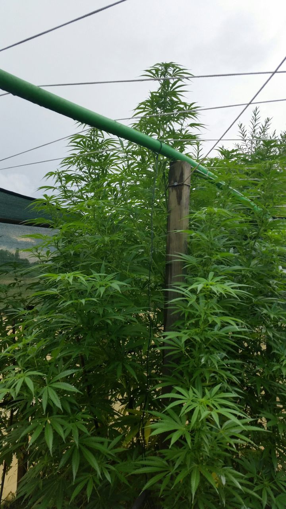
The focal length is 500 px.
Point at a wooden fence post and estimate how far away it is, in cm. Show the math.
Pixel: (175, 242)
Endpoints: (165, 391), (181, 161)
Span in pixels = sqrt((181 - 165)**2 + (391 - 161)**2) = 231 px
Actual span ~ 129.3 cm
Distance = focal length * actual span / span in pixels = 500 * 129.3 / 231 = 279.9 cm
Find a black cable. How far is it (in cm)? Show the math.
Pixel: (150, 308)
Endpoints: (144, 457), (156, 156)
Span in pixels = sqrt((156 - 144)**2 + (457 - 156)**2) = 301 px
Actual span ~ 165.9 cm
Distance = focal length * actual span / span in pixels = 500 * 165.9 / 301 = 275.6 cm
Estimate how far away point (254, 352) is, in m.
2.858
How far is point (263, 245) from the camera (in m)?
2.787
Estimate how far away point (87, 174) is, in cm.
342.9
